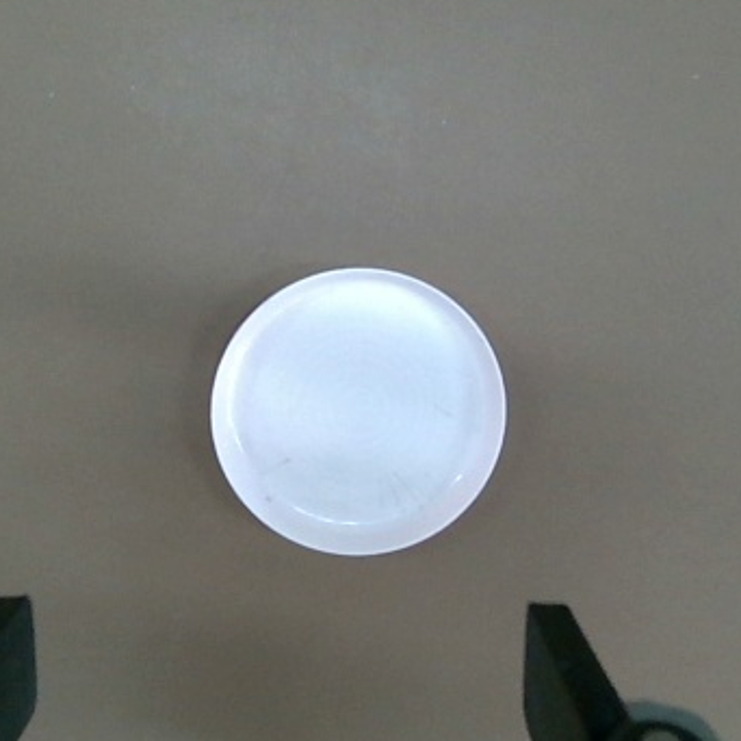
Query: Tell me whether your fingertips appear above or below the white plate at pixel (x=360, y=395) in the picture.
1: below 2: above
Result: 1: below
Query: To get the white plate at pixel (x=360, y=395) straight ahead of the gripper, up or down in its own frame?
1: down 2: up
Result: 1: down
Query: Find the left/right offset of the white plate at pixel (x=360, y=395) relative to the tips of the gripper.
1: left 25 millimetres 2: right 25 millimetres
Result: 2: right 25 millimetres
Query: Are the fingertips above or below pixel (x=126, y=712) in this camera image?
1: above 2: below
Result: 1: above
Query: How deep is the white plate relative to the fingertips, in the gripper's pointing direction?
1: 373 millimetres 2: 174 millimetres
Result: 1: 373 millimetres
